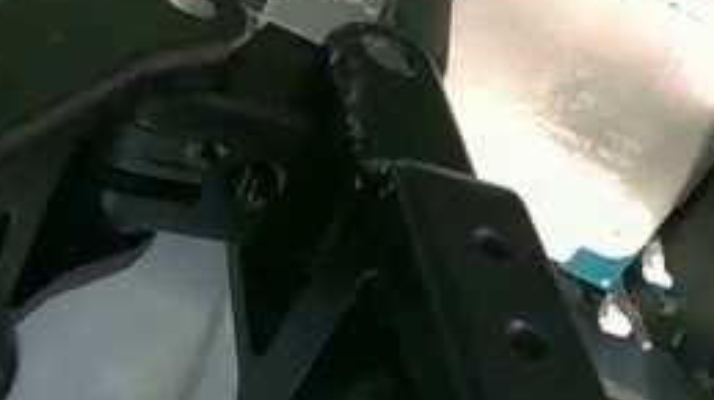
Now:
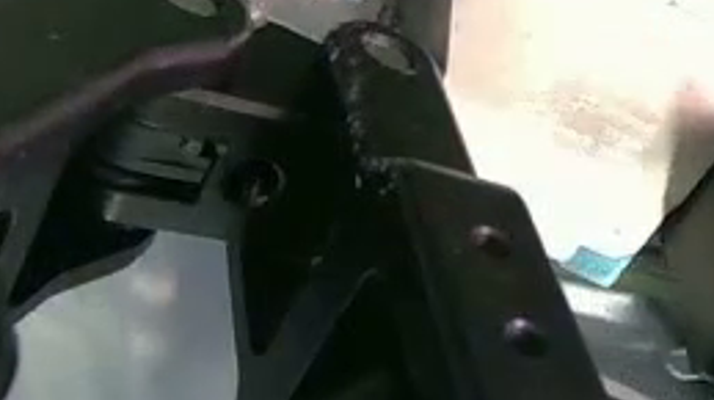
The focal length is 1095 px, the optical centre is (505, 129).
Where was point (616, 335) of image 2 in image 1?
hidden
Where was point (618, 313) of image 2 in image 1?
hidden
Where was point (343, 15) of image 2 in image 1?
out of view
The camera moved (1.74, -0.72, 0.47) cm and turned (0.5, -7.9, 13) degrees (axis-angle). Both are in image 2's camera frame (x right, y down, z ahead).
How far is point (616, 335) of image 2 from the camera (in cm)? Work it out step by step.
Same point in image 1: hidden, so can't triangulate
Estimated depth ≈ 28.6 cm
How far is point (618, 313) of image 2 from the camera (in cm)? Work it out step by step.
Same point in image 1: hidden, so can't triangulate
Estimated depth ≈ 29.1 cm
